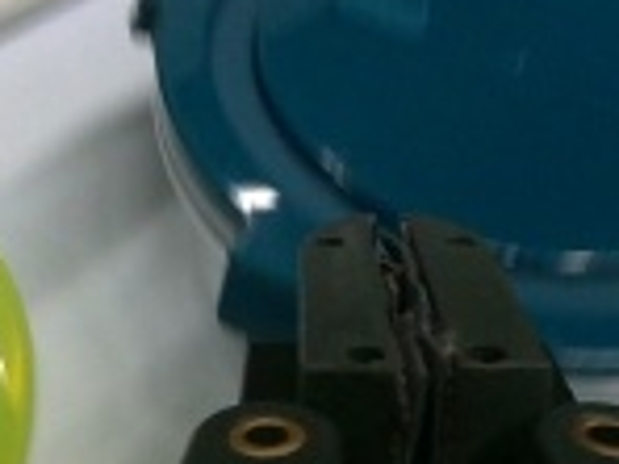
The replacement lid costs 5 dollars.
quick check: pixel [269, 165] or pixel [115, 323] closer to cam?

Pixel [269, 165].

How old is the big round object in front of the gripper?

The photo doesn't show how old it is, so I can't tell.

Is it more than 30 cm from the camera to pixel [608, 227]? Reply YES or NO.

NO.

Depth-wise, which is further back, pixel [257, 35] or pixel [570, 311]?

Pixel [257, 35].

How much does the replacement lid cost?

The replacement lid costs 5 dollars.

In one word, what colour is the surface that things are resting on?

White

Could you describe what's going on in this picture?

A dark two-fingered gripper is reaching in from the bottom, with its fingers close together near the edge of a large, round, glossy blue lid. A shiny yellow-green object peeks in at the left edge, and the surface underneath is pale.

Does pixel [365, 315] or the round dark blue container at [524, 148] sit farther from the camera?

The round dark blue container at [524, 148].

